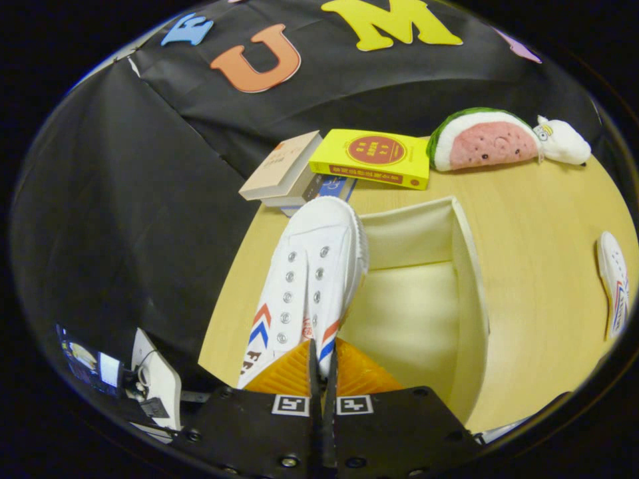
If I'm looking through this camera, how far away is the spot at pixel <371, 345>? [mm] 269 millimetres
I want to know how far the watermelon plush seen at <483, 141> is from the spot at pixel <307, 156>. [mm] 432 millimetres
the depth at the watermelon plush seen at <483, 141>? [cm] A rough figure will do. 30 centimetres
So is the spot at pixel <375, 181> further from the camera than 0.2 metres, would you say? Yes
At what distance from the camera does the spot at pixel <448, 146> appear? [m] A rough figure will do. 0.35 metres
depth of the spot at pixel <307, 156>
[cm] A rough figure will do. 52 centimetres
